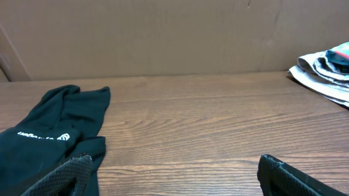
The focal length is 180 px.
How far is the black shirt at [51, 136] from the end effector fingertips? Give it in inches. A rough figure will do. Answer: 11 inches
